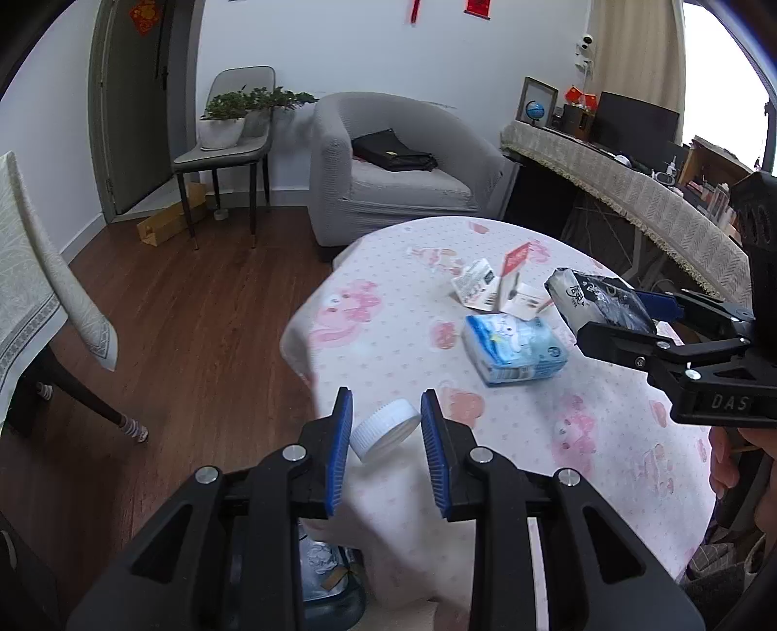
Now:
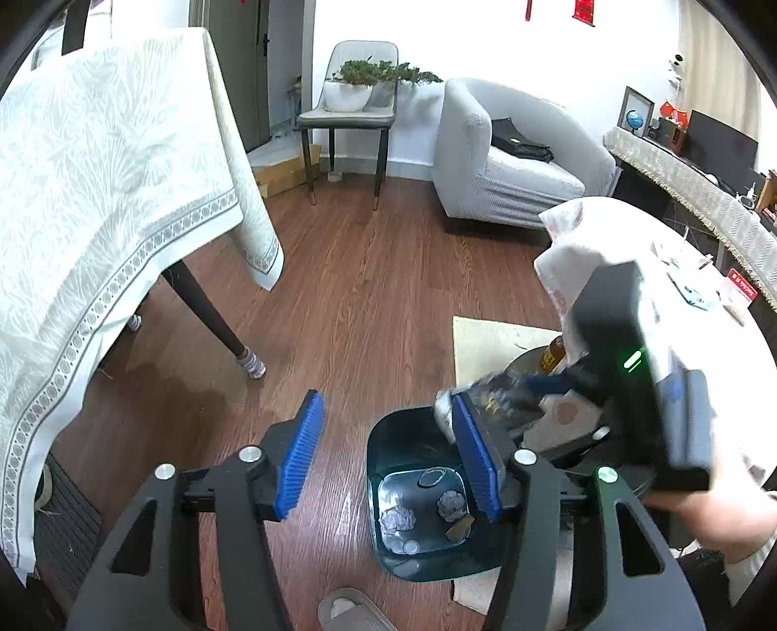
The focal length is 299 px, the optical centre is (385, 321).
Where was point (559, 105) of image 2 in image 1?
[449, 106]
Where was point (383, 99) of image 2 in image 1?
[260, 128]
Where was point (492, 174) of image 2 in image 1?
[358, 196]
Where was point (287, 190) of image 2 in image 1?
[175, 236]
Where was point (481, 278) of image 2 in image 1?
hidden
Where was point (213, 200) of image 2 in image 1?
[38, 312]
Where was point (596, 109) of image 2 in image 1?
[494, 102]
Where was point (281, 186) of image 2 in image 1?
[169, 232]
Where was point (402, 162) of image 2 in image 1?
[284, 190]
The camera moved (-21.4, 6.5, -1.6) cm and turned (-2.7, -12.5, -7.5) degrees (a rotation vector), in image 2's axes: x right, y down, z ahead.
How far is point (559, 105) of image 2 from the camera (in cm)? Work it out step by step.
Same point in image 1: (449, 106)
Lens distortion: too large to triangulate
Depth by eye: about 111.0 cm
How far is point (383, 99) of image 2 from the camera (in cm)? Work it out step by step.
Same point in image 1: (260, 128)
Lens distortion: too large to triangulate
Depth by eye: about 116.4 cm
